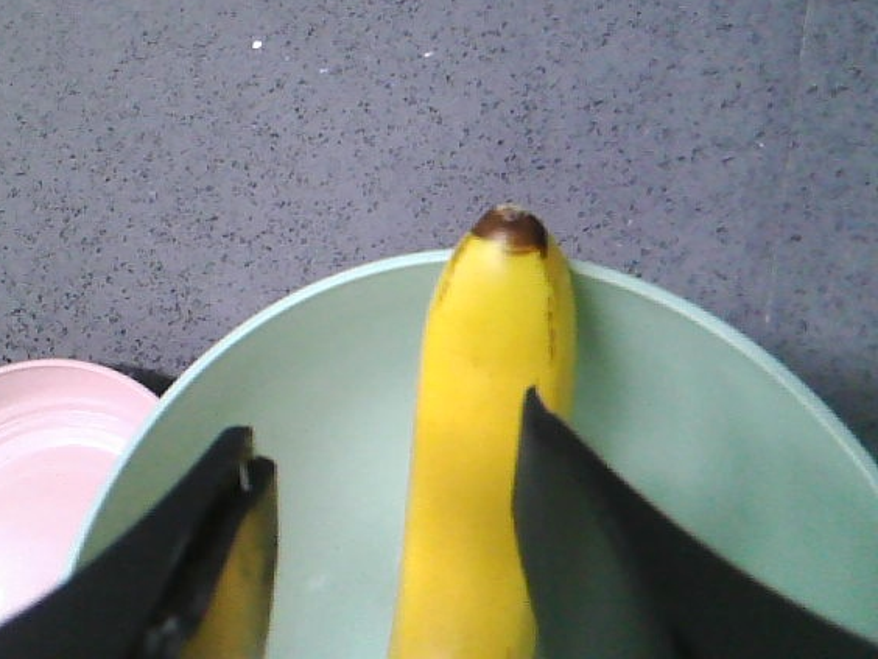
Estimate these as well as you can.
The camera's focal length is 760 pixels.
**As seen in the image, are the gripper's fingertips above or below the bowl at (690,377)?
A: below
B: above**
A: below

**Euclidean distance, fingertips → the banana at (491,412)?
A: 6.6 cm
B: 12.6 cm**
A: 6.6 cm

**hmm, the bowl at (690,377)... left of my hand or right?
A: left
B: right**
B: right

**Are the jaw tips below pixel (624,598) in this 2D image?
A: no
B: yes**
A: no

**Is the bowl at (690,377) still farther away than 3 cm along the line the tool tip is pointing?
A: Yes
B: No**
A: Yes

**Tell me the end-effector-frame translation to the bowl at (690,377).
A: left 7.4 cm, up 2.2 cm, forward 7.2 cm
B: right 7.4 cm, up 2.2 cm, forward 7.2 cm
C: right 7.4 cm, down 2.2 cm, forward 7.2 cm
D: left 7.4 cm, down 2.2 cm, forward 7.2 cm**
C: right 7.4 cm, down 2.2 cm, forward 7.2 cm

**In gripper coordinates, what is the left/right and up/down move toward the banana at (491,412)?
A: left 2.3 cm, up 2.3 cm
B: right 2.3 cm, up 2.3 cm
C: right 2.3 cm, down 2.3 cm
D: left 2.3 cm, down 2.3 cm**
C: right 2.3 cm, down 2.3 cm

